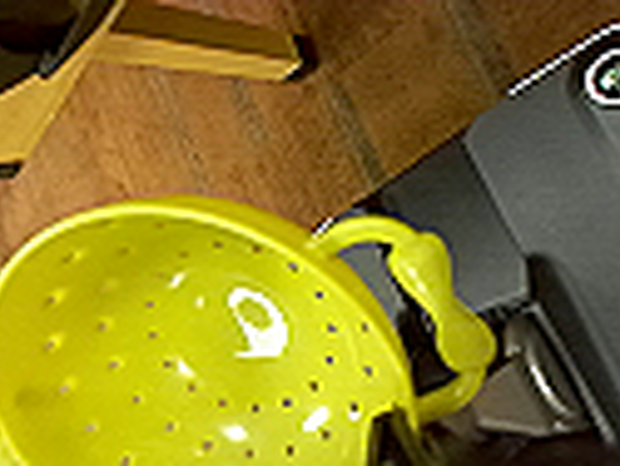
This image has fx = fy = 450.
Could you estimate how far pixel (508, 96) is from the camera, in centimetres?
51.1 centimetres

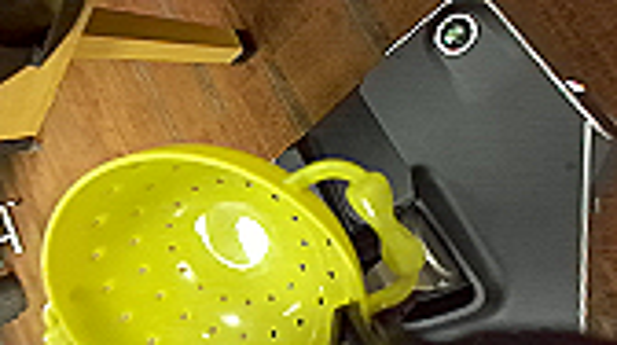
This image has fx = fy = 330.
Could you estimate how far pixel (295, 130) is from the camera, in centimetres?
103.1 centimetres

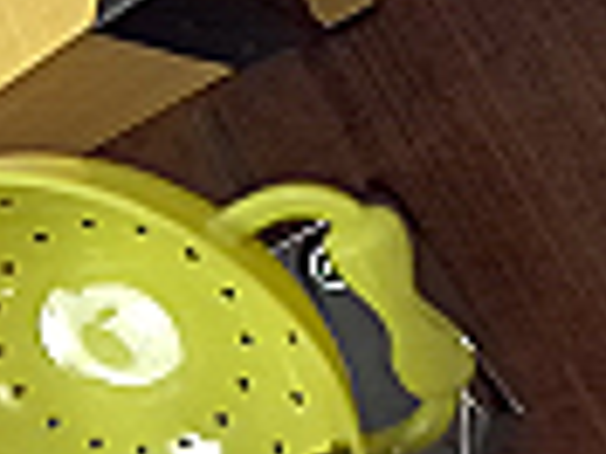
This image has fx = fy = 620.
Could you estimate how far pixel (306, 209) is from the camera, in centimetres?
15.5 centimetres

